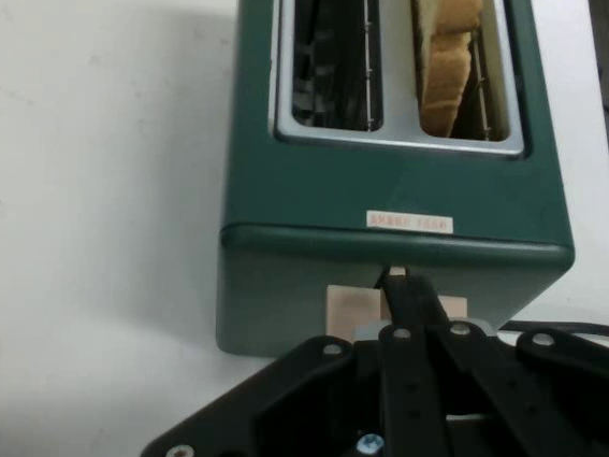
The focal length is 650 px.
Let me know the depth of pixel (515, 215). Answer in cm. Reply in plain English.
Looking through the camera, pixel (515, 215) is about 23 cm away.
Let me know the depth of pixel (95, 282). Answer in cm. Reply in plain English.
Looking through the camera, pixel (95, 282) is about 36 cm away.
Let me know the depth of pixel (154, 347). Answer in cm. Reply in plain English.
Looking through the camera, pixel (154, 347) is about 35 cm away.
